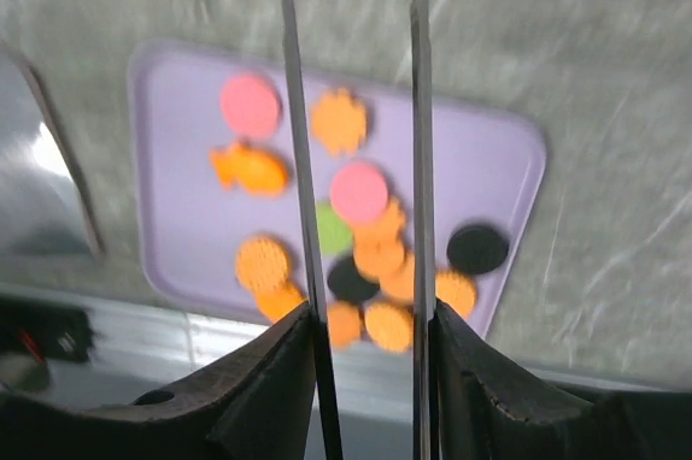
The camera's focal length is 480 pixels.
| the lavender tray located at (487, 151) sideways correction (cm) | 7 right |
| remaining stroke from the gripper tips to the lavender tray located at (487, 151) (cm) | 20 |
